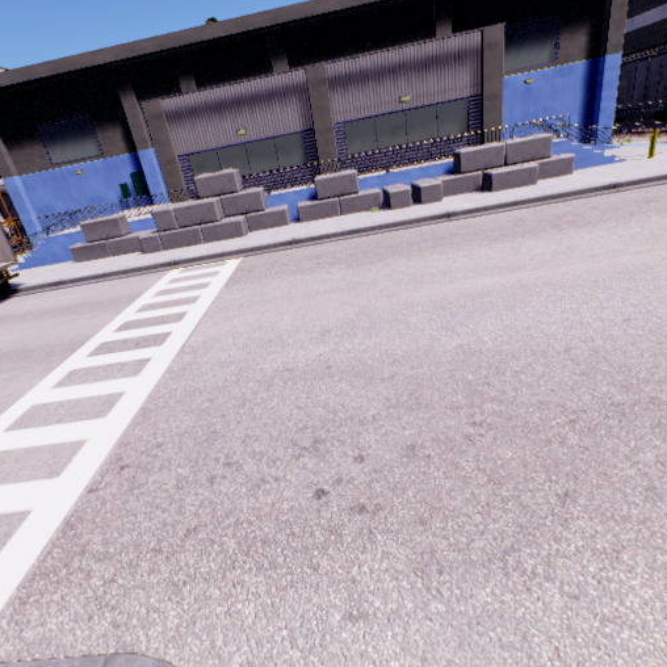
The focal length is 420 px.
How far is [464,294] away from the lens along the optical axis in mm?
9271

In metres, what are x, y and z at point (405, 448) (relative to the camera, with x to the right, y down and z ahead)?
(0.84, 1.38, 5.02)

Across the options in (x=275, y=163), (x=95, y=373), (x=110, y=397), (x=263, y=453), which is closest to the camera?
(x=263, y=453)

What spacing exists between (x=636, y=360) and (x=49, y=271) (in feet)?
75.1

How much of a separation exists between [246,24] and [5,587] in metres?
29.9

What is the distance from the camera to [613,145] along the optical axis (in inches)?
1120

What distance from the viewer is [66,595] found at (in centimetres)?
373

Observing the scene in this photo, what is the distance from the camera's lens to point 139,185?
29.3 metres

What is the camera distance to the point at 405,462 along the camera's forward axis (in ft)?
15.7

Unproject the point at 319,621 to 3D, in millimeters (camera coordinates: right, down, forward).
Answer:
(-117, 2310, 3258)

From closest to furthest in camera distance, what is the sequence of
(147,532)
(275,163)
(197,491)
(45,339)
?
(147,532), (197,491), (45,339), (275,163)

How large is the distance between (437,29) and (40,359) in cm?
2838

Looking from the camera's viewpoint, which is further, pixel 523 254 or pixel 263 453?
pixel 523 254

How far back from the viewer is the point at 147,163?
28502mm

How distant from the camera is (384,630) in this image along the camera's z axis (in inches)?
124

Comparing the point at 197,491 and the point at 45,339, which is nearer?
the point at 197,491

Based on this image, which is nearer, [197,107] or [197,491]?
[197,491]

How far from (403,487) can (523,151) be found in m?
19.3

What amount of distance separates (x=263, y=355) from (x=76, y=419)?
3372 mm

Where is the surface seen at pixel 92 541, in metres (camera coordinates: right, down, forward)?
(-2.62, 2.26, 4.29)

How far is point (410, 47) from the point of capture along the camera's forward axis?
20.0 metres

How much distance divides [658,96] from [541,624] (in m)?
41.6

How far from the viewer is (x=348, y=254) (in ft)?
46.7
